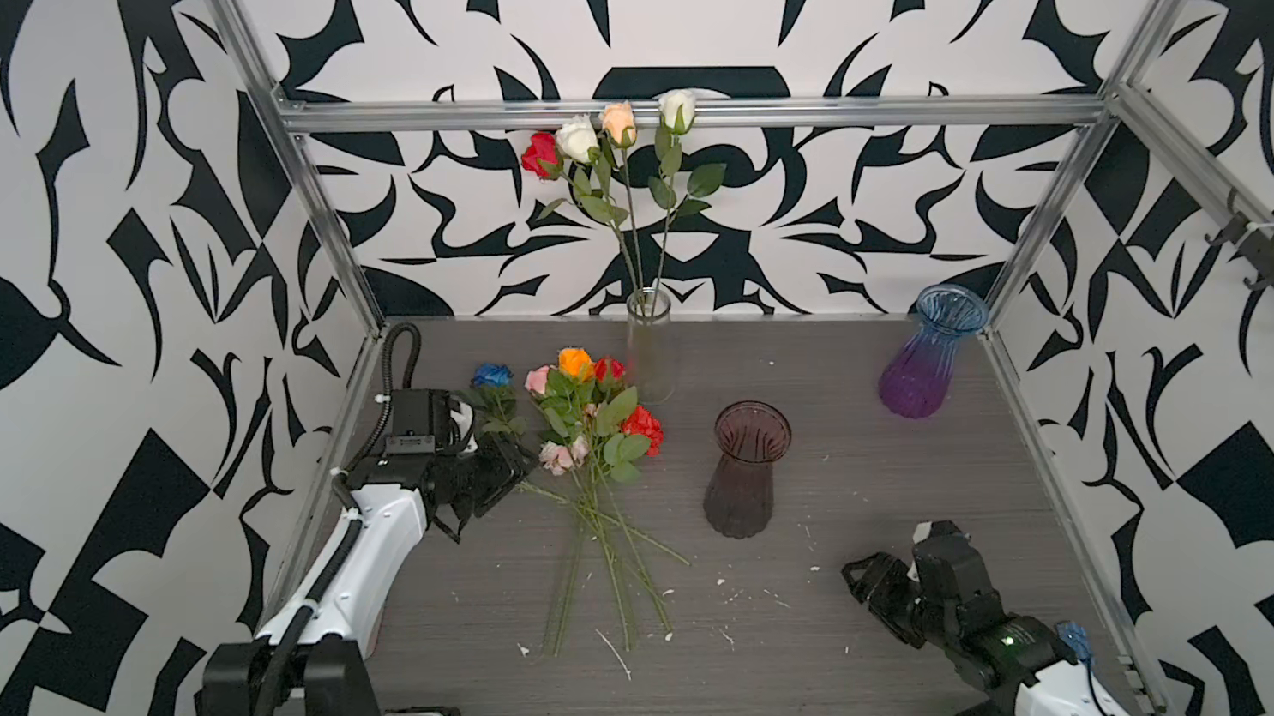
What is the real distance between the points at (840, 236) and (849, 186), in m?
0.100
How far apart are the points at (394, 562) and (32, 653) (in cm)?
34.3
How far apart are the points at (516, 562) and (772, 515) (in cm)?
37.8
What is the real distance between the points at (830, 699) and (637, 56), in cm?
89.8
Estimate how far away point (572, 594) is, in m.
0.895
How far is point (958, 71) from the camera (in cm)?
93.2
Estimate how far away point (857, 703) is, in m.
0.812
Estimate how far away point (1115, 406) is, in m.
0.953
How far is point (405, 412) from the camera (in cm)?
68.2
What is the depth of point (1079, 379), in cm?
101.0
